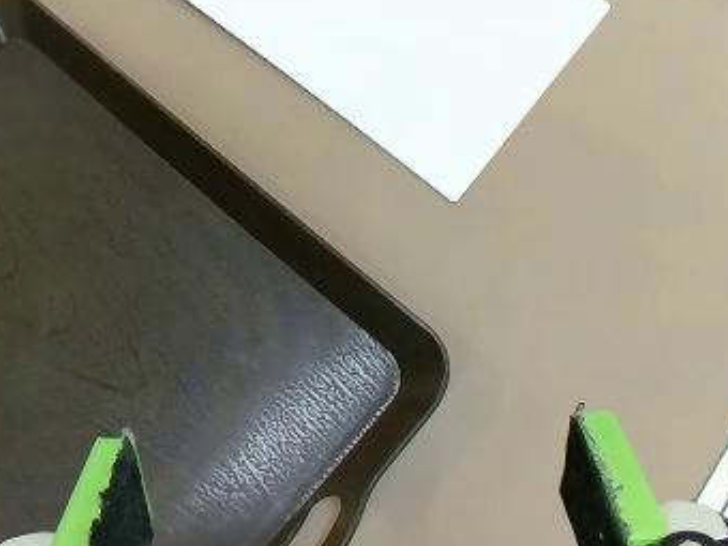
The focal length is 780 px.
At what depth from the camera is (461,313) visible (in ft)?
1.515

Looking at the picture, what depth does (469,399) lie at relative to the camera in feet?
1.470

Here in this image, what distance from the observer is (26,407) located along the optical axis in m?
0.411

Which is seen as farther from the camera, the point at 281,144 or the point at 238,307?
the point at 281,144

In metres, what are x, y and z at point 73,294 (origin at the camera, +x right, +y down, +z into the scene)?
(-0.170, 0.015, 0.434)

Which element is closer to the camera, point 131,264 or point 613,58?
point 131,264

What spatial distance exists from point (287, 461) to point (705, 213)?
32.4cm

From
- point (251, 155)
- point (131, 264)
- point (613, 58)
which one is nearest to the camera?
point (131, 264)

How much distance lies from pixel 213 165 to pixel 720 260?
0.342 m

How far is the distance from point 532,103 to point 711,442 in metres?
0.255

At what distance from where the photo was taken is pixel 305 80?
1.622ft

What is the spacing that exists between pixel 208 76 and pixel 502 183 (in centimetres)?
20.4

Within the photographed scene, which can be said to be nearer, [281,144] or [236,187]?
[236,187]

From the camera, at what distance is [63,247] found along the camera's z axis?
0.441 meters

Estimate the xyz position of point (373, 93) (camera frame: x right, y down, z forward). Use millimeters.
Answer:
(7, -117, 498)

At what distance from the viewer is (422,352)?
1.418 ft

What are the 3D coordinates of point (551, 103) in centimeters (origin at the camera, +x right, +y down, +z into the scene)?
(13.0, -11.4, 51.3)

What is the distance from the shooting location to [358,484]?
15.94 inches

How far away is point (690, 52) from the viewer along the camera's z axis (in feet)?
1.781

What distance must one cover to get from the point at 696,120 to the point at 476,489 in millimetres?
307

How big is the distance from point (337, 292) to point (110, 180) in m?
0.156

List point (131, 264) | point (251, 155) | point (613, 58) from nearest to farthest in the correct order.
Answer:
point (131, 264) < point (251, 155) < point (613, 58)

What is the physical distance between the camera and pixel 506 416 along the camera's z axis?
44.7cm
